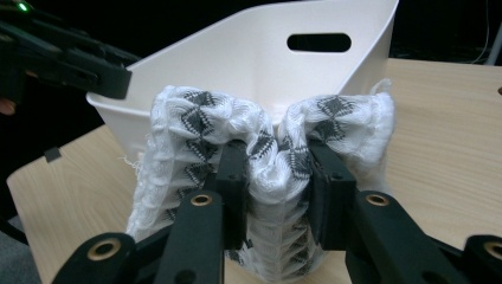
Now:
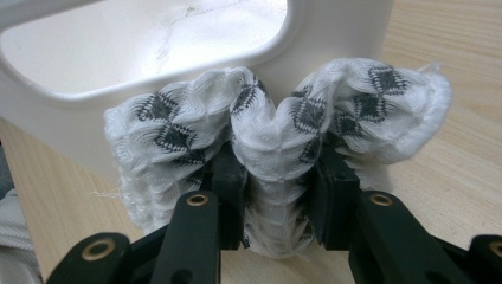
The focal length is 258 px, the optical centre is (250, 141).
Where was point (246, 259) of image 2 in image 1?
out of view
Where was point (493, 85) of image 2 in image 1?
[422, 205]
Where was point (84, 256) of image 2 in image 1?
on the gripper
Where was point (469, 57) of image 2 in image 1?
[405, 182]
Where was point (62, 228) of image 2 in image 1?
out of view
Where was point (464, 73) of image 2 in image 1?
[404, 195]
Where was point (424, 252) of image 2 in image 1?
on the gripper
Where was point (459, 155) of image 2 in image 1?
hidden
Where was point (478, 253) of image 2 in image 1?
on the gripper
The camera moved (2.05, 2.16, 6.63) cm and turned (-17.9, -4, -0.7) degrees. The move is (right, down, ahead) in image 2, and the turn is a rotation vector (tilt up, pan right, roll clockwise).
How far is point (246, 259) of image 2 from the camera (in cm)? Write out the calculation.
Same point in image 1: out of view, so can't triangulate
Depth by eye ≈ 12.7 cm
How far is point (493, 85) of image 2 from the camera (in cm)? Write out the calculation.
Same point in image 1: (422, 205)
Lens distortion: small
Without the rotation = (422, 205) rotated by (17.9, 4, 0.7) degrees = (443, 126)
Disparity in x = 443 - 493 = -50 px
Pixels from centre = 443 - 250 = 193 px
Depth = (focal length * move right - pixels from centre * move ahead) / disparity = (258 * 2.05 - 193 * 6.63) / (-50) = (528.9 - 1279.59) / (-50) = -750.69 / (-50) = 15.0 cm
